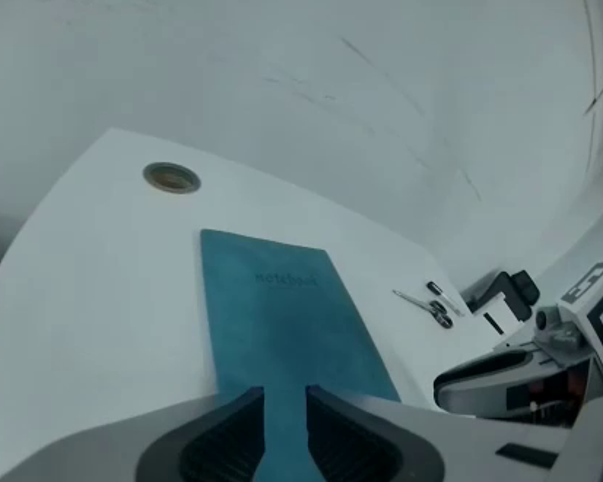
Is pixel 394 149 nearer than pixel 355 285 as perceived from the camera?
No

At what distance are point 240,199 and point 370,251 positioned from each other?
0.25 meters

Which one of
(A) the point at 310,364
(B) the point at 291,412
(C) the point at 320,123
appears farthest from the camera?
(C) the point at 320,123

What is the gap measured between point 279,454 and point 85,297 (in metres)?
0.16

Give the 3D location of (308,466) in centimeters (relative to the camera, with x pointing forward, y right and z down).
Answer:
(9.7, 0.8, 14.2)

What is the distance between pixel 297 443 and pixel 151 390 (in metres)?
0.10

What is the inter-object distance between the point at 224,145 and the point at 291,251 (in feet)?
1.29

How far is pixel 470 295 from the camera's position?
1.73 m

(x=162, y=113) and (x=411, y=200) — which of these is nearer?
(x=162, y=113)

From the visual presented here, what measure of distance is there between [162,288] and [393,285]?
1.125 feet

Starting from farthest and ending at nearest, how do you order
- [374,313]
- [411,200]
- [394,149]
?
[411,200] > [394,149] > [374,313]

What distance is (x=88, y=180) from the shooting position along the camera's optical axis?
0.559ft

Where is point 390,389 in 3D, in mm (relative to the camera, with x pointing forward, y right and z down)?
(173, 87, 137)

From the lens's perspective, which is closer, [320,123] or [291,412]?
[291,412]

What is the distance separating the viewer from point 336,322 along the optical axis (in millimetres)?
201

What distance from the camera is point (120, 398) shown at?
7.7cm

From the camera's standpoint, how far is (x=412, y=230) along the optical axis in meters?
0.95

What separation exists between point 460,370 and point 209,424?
233 mm

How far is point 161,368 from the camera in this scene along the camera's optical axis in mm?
102

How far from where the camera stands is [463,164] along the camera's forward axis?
76.9 cm

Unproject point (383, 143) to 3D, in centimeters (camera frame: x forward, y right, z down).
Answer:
(63.4, 24.3, -29.3)

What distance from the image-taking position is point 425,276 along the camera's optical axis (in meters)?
0.51

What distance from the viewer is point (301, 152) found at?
1.916ft
